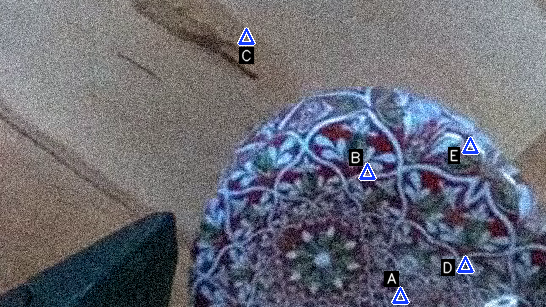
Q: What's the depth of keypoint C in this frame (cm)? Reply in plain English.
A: Estimated at 11.6 cm.
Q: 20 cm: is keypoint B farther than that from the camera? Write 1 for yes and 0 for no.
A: 0
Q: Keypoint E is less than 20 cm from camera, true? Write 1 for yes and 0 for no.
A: 1
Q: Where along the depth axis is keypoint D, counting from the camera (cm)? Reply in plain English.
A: Approximately 8.5 cm.
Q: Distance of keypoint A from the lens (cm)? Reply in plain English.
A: Somewhere near 8.8 cm.
